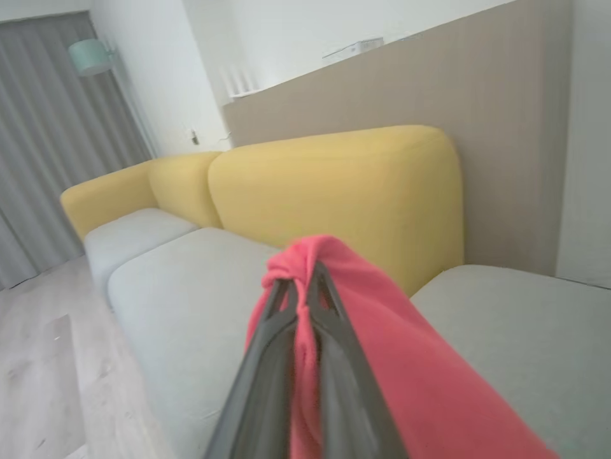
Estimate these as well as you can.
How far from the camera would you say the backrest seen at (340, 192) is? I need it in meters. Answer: around 0.859m
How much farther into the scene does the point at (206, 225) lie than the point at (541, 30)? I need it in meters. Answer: around 1.127m
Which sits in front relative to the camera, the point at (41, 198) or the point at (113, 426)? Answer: the point at (113, 426)
